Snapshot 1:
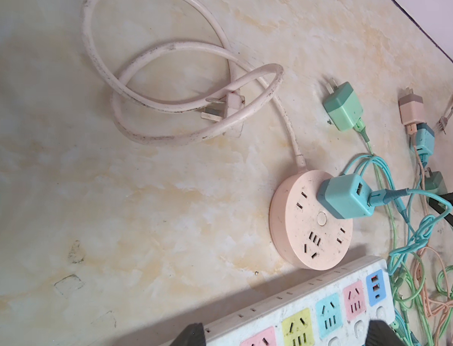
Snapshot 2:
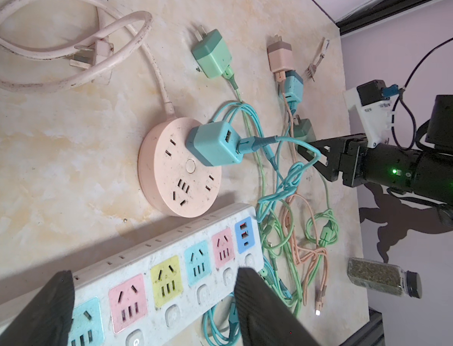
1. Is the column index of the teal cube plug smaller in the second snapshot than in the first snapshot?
Yes
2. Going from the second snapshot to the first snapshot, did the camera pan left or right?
Left
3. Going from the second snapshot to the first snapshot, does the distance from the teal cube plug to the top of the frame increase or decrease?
Increase
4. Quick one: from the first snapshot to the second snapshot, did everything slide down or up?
Up
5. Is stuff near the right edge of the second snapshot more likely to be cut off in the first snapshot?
Yes
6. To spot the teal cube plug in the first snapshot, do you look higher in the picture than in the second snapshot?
No
